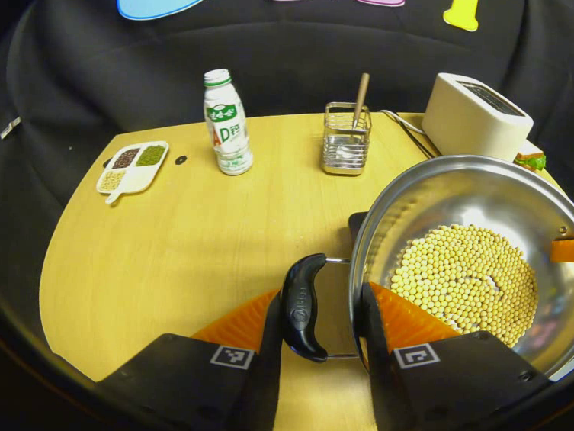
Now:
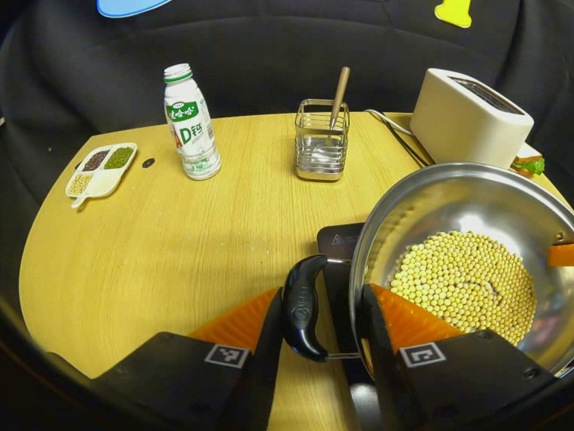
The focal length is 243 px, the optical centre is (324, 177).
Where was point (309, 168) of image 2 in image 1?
[334, 163]
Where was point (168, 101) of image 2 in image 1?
[208, 104]
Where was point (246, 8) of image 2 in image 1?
[267, 14]
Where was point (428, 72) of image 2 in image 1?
[438, 77]
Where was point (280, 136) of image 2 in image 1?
[306, 135]
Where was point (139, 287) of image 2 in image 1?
[180, 273]
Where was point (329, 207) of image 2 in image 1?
[353, 199]
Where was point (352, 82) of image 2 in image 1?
[371, 87]
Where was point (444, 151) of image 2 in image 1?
[453, 149]
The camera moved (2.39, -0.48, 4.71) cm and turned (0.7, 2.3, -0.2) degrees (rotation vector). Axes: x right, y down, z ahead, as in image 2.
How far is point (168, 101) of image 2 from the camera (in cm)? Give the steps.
In image 1: (208, 104)
Lens distortion: too large to triangulate
Depth by eye: about 26.3 cm
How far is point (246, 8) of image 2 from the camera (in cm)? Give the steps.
In image 1: (267, 14)
Lens distortion: too large to triangulate
Depth by eye: about 40.9 cm
